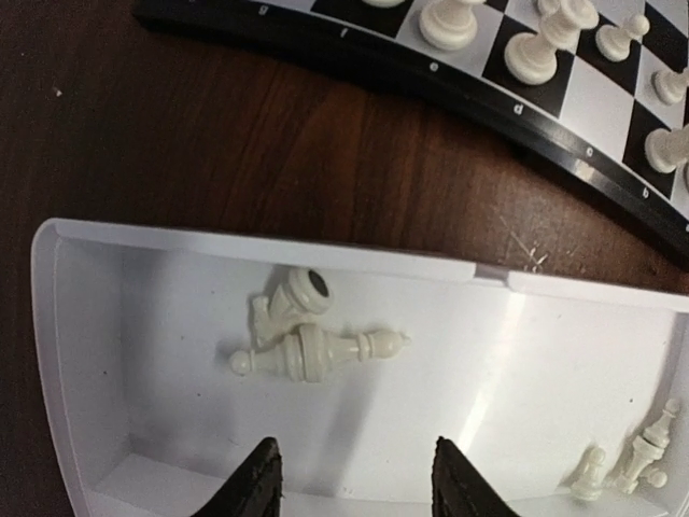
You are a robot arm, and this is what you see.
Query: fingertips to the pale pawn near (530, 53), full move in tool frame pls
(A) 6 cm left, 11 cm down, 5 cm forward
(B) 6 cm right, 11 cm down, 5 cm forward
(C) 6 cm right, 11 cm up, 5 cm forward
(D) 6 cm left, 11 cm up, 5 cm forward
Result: (C) 6 cm right, 11 cm up, 5 cm forward
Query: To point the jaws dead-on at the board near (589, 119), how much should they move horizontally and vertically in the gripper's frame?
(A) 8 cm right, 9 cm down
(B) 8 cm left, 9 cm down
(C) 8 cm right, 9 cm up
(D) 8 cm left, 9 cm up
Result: (C) 8 cm right, 9 cm up
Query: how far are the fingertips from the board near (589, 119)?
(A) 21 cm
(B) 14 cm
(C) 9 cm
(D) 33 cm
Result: (B) 14 cm
